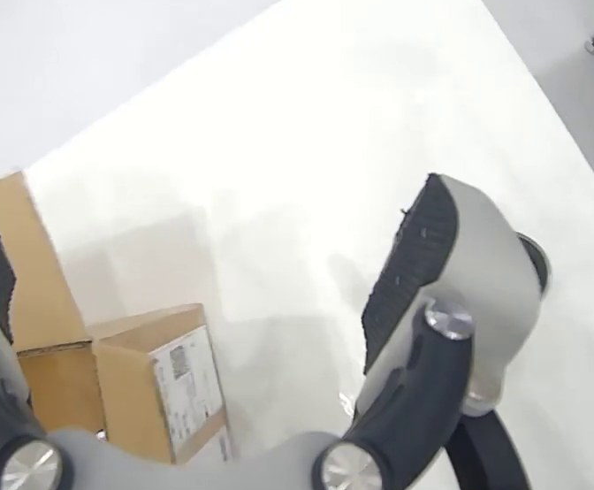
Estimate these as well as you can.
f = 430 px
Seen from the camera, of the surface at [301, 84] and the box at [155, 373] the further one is the surface at [301, 84].
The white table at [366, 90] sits 38 cm from the camera.
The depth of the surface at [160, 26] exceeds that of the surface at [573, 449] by 78 cm.
